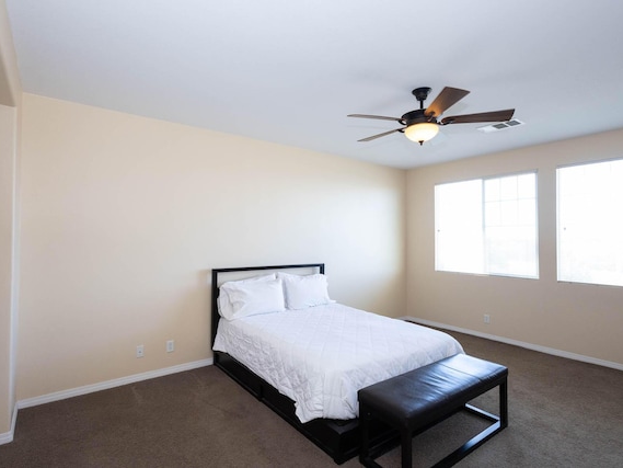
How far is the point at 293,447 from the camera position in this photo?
7.31 ft

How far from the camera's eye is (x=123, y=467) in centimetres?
200

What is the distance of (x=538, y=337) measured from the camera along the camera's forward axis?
13.9 ft

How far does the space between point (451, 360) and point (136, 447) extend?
2.35 metres

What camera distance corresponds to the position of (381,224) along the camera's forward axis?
5418 mm

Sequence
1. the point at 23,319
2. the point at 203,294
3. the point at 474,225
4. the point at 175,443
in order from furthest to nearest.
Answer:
the point at 474,225
the point at 203,294
the point at 23,319
the point at 175,443

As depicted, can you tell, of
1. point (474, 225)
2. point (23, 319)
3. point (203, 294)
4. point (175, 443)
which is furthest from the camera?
point (474, 225)

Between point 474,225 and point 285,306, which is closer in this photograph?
point 285,306

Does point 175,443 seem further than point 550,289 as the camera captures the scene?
No

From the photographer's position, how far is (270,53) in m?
2.14

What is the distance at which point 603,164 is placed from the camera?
151 inches

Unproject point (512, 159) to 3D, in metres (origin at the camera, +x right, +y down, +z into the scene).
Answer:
(2.70, -1.00, 4.50)

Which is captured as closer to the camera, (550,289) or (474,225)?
(550,289)

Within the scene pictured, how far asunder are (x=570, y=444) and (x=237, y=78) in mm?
3504

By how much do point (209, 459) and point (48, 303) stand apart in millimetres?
1921

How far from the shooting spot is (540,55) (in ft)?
7.23

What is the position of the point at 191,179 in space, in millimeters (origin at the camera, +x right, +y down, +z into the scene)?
(-1295, -589, 3514)

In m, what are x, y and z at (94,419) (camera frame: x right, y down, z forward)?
(-1.67, 1.43, 2.51)

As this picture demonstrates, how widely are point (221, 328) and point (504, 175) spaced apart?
165 inches

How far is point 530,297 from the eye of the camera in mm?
4336

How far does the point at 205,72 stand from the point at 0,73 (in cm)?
117

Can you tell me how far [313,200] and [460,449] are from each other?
124 inches

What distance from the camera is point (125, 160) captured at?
3.13 metres
